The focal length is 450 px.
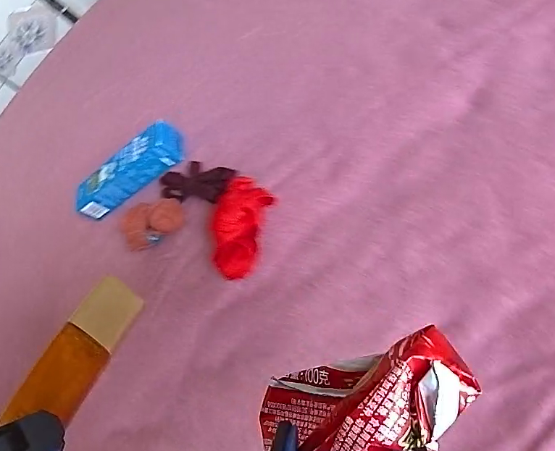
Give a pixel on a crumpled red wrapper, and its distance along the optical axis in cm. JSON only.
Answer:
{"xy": [366, 415], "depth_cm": 10.9}

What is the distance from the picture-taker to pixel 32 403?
177 millimetres

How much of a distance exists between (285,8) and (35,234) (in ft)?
1.919

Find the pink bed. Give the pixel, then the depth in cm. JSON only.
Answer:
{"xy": [490, 90], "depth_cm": 35.0}

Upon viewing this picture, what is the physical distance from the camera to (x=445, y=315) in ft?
0.934

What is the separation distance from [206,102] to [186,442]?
425 mm

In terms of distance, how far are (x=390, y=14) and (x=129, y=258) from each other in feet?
1.392

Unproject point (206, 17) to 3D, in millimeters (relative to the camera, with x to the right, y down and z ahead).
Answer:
(-137, -381, 741)

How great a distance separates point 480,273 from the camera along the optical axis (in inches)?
11.16

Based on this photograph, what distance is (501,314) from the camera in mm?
262

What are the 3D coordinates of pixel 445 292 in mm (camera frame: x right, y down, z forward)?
(117, 45, 292)

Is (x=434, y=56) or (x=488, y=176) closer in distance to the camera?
(x=488, y=176)

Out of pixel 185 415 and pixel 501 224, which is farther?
pixel 185 415

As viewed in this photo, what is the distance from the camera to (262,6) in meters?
0.643

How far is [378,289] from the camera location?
0.324m

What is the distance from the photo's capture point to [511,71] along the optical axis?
347mm

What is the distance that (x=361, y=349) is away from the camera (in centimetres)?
30.8

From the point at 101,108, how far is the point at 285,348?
683 millimetres

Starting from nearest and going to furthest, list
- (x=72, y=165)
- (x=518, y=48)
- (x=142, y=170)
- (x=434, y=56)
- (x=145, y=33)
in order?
(x=518, y=48) < (x=434, y=56) < (x=142, y=170) < (x=72, y=165) < (x=145, y=33)
